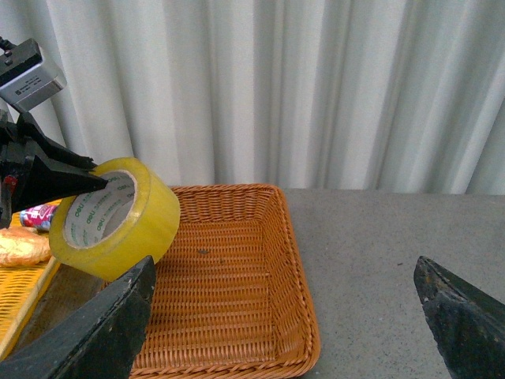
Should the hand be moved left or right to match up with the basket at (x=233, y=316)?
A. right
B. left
B.

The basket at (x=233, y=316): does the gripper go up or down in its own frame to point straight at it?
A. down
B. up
A.

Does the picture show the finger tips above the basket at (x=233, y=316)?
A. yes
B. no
A.

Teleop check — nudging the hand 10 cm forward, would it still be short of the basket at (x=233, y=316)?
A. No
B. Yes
B.

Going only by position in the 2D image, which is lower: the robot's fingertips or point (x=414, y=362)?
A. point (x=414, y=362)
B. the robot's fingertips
A.

